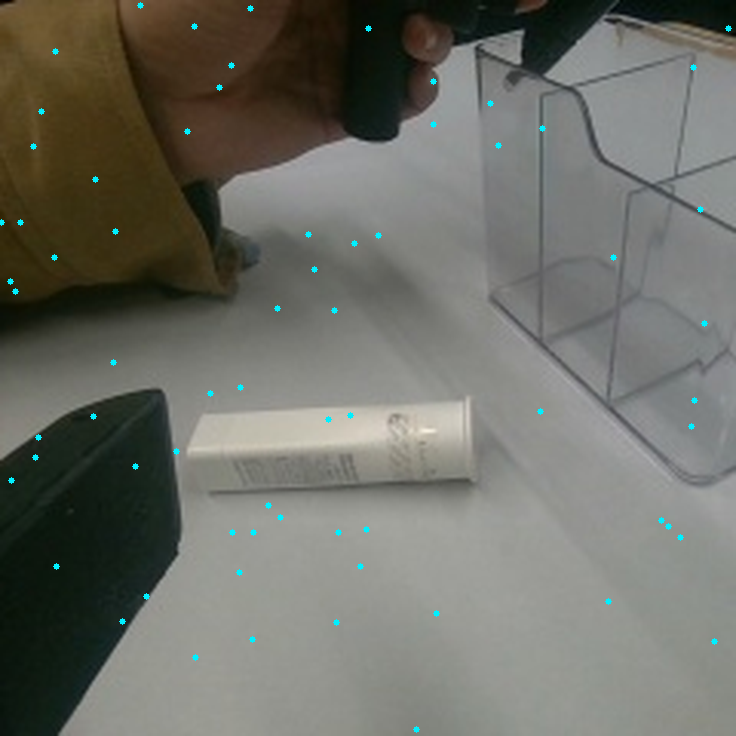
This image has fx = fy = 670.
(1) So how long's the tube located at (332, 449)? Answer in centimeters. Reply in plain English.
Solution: My estimate is 8.6 cm.
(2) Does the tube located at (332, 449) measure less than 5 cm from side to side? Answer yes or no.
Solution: Yes
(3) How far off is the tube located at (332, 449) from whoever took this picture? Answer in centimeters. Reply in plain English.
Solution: Looks like 20.0 cm.
